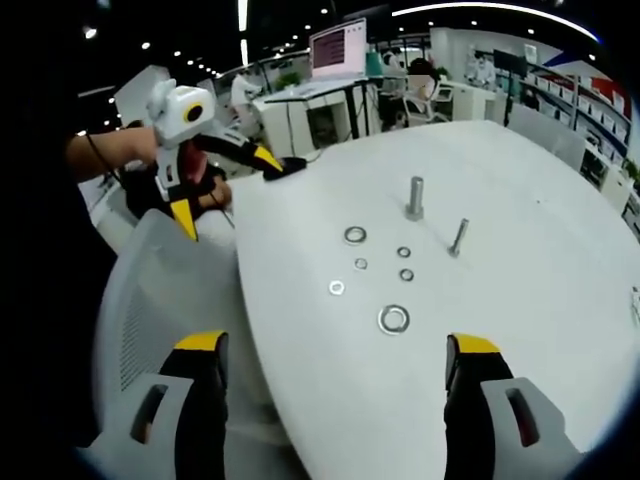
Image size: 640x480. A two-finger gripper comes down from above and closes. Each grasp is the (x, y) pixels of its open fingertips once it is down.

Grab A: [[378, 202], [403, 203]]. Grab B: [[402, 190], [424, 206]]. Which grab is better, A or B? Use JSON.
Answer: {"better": "B", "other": "misses"}

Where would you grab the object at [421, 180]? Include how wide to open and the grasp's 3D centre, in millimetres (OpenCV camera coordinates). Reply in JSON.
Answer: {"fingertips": [[398, 189], [433, 206]], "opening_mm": 62, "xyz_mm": [129, -69, 288]}

